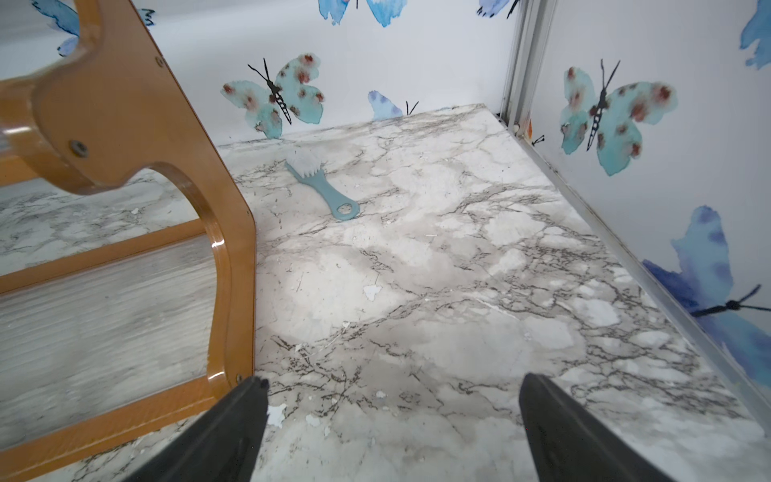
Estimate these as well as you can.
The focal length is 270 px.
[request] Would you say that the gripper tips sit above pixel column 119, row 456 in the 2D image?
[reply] yes
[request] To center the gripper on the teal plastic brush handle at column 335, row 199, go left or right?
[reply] left
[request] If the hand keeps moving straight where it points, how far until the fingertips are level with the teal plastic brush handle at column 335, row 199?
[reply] about 239 millimeters
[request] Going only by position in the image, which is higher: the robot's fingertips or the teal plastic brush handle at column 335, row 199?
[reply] the teal plastic brush handle at column 335, row 199
